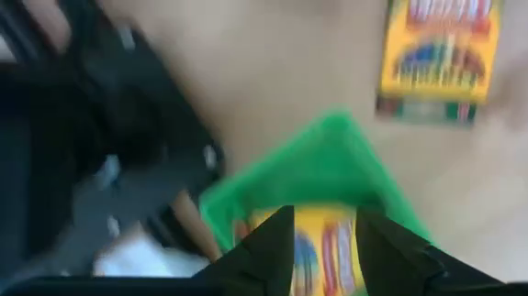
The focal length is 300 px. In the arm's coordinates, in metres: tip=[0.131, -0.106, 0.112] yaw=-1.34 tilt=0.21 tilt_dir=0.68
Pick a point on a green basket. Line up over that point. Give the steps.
Green basket: at (325, 169)
Spot straight below the gripper: (325, 169)
Error right in the image ≈ 0.000 m
Error up in the image ≈ 0.000 m
Image right, in the arm's axes = (cos(yaw), sin(yaw)) = (cos(-1.34), sin(-1.34)) = (0.229, -0.973)
Image up, in the arm's axes = (-sin(yaw), cos(yaw)) = (0.973, 0.229)
Move = error right * image right + error up * image up = 0.000 * (0.229, -0.973) + 0.000 * (0.973, 0.229) = (0.000, 0.000) m
Goal = tip + move = (0.131, -0.106) + (0.000, 0.000) = (0.131, -0.106) m
Length of the move = sqrt(0.000^2 + 0.000^2) = 0.000 m
Lined up already (within 0.02 m)? 0.000 < 0.02, so yes
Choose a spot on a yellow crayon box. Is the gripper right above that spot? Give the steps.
Yellow crayon box: at (442, 37)
Spot straight below the gripper: (325, 169)
Error right in the image ≈ 0.077 m
Error up in the image ≈ 0.091 m
Image right, in the arm's axes = (cos(yaw), sin(yaw)) = (cos(-1.34), sin(-1.34)) = (0.229, -0.973)
Image up, in the arm's axes = (-sin(yaw), cos(yaw)) = (0.973, 0.229)
Move = error right * image right + error up * image up = 0.077 * (0.229, -0.973) + 0.091 * (0.973, 0.229) = (0.106, -0.054) m
Goal = tip + move = (0.131, -0.106) + (0.106, -0.054) = (0.237, -0.160) m
Length of the move = sqrt(0.106^2 + (-0.054)^2) = 0.119 m
Lined up (within 0.02 m)? 0.119 >= 0.02, so no
